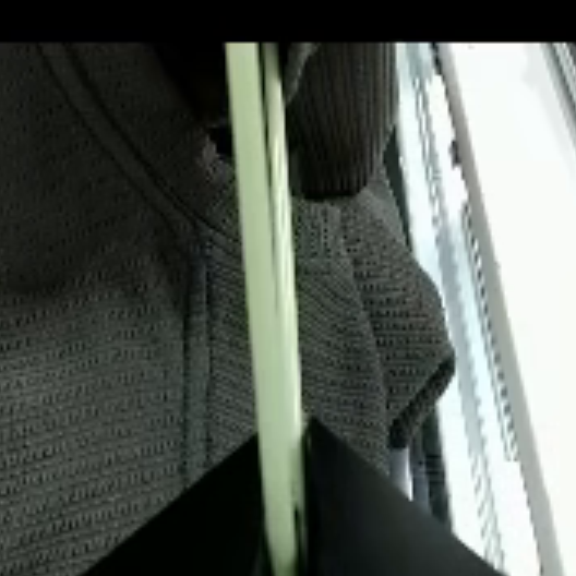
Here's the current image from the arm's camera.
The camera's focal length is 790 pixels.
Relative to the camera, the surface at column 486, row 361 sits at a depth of 13.7 inches.
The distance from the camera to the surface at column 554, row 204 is 16.6 inches.
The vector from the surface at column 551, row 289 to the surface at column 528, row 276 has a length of 0.5 inches.
